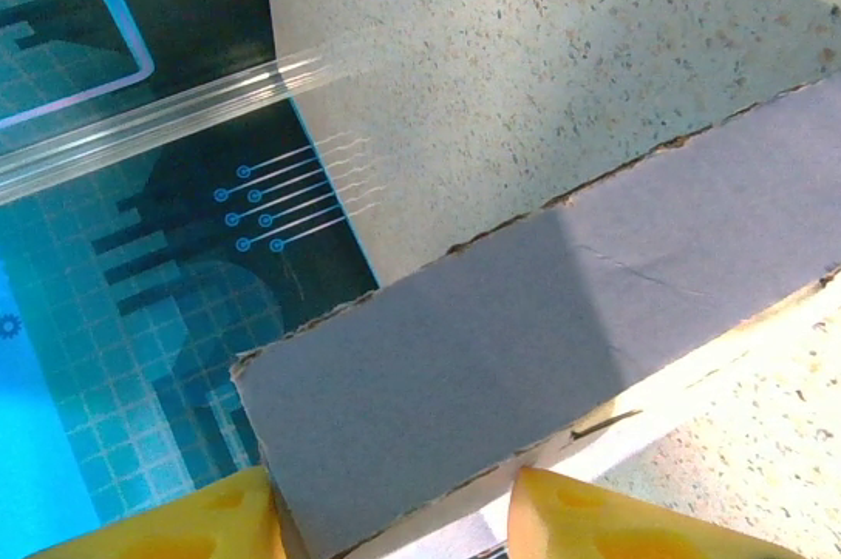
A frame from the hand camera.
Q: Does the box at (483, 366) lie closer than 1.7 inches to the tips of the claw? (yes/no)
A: yes
